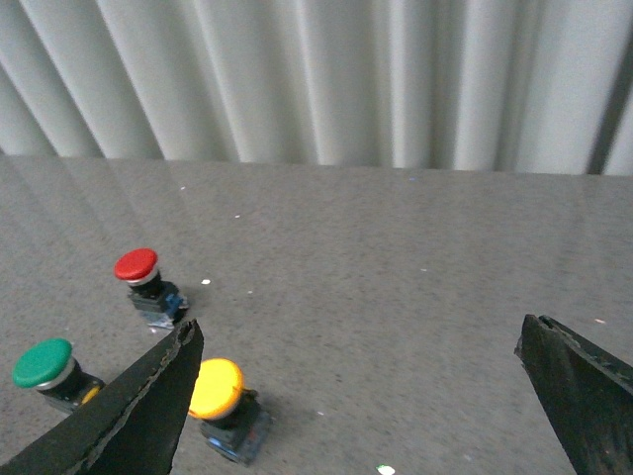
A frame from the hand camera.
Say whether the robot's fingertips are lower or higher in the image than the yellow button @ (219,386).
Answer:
higher
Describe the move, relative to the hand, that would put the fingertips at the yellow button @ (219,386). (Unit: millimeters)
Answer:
left 68; down 126; forward 87
